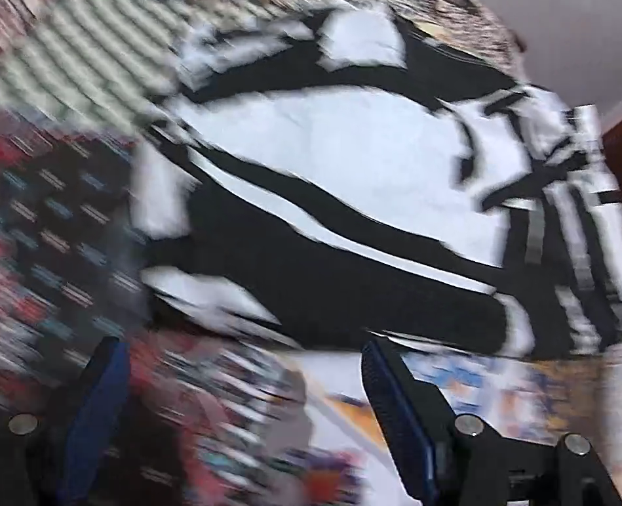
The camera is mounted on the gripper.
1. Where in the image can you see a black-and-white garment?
[350, 186]
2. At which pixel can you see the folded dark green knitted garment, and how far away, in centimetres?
not in frame
